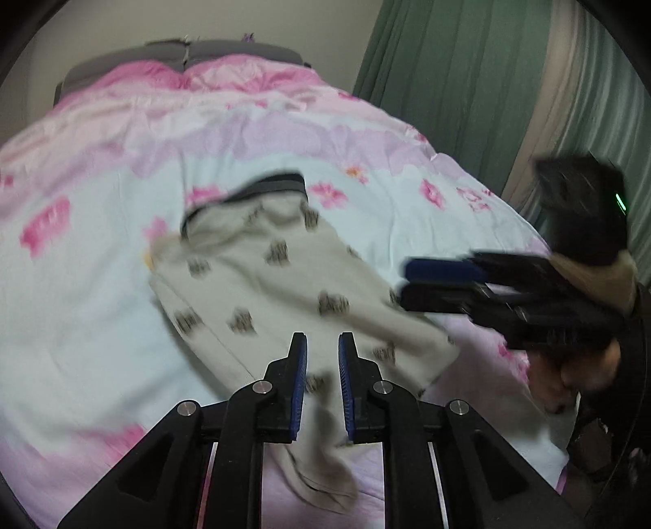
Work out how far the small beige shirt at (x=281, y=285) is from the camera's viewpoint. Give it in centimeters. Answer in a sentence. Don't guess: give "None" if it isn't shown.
By my estimate, the small beige shirt at (x=281, y=285) is 17.7 cm from the camera.
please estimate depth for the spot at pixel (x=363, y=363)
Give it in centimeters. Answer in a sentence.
The depth of the spot at pixel (x=363, y=363) is 9.4 cm.
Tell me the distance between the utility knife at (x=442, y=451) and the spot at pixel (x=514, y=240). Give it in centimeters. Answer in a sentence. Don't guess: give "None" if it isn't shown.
None
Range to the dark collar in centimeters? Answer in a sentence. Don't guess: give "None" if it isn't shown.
The z-distance from the camera to the dark collar is 21.8 cm.
